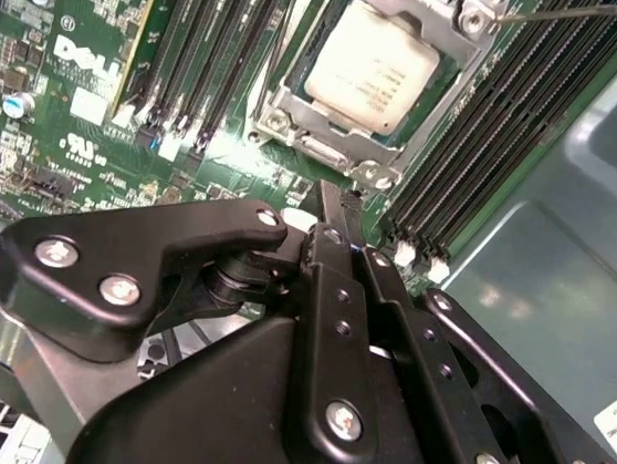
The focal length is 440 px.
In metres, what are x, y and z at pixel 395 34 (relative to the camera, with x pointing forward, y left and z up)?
(0.164, -0.033, 0.074)

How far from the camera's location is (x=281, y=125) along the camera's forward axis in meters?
0.18

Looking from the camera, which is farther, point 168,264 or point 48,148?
point 48,148

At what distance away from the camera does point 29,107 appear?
0.18 meters

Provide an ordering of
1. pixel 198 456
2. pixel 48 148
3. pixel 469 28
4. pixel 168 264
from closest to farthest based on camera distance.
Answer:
pixel 198 456 < pixel 168 264 < pixel 469 28 < pixel 48 148

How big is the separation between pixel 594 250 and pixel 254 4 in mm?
154

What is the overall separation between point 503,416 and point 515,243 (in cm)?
11.6

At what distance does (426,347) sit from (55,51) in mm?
174

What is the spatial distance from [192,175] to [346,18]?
0.09 meters

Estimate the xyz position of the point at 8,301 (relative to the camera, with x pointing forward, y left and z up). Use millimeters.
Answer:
(66, 46, -11)

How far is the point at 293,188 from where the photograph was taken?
20.3 centimetres

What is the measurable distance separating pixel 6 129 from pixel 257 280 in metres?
0.15

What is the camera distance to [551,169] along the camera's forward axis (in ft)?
0.64

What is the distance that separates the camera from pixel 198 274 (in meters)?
0.11

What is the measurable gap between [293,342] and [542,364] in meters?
0.12

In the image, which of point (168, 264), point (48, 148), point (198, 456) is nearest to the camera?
point (198, 456)

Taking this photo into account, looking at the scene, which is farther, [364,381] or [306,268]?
[306,268]

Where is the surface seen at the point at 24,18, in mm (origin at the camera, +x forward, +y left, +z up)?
(161, 108, 81)

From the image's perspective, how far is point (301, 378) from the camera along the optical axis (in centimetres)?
7.0

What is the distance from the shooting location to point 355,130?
0.602 feet

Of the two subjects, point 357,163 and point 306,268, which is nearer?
point 306,268

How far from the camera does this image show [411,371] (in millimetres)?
86

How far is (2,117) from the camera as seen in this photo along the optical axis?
0.18 m
